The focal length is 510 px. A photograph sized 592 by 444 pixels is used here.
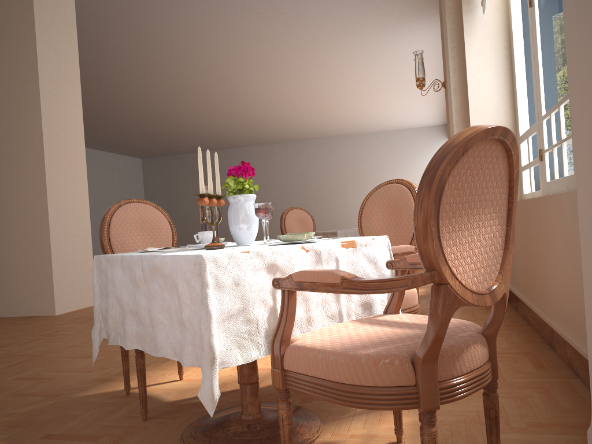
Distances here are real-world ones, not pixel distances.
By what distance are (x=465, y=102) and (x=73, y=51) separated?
169 inches

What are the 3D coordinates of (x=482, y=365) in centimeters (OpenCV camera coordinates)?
(46, 34, 126)

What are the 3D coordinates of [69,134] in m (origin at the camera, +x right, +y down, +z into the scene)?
(-2.48, -1.03, 5.62)

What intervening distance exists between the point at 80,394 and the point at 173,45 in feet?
24.9

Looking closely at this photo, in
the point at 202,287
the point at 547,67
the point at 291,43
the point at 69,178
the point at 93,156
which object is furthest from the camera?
the point at 93,156

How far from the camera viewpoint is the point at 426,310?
4.04 m

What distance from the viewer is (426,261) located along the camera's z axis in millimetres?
1090

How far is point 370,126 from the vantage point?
1771cm

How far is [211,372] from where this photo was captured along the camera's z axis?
1308 millimetres

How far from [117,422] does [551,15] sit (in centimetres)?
302

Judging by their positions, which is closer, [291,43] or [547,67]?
[547,67]

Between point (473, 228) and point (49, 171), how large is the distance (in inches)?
200

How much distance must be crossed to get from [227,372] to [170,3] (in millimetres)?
6181

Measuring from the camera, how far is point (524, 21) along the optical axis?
361 centimetres

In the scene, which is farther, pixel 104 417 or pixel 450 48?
pixel 450 48

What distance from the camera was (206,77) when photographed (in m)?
10.8

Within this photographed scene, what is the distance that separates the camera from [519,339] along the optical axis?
2929mm

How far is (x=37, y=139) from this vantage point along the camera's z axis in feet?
17.2

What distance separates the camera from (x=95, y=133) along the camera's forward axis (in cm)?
1560

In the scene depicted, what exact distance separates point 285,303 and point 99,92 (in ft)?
37.4

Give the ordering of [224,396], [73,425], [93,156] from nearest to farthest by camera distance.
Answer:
[73,425] → [224,396] → [93,156]

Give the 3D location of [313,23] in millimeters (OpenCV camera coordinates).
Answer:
(276, -3317, 8303)

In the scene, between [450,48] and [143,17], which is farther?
[143,17]
